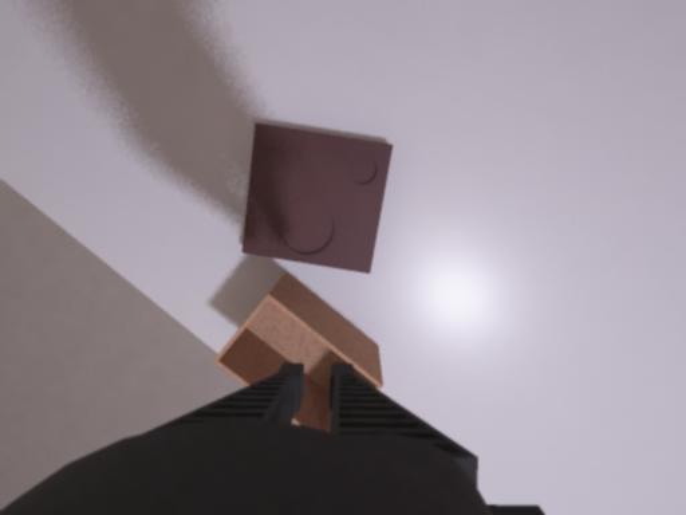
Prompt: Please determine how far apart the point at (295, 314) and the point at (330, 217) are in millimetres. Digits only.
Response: 78

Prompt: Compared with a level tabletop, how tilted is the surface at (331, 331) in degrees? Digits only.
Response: 90

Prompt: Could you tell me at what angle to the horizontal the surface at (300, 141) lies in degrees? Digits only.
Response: 0

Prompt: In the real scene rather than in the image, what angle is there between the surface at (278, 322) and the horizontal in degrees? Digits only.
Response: 0

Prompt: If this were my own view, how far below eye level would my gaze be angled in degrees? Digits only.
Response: 78

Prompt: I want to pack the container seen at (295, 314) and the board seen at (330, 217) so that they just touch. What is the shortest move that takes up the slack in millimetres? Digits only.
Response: 12

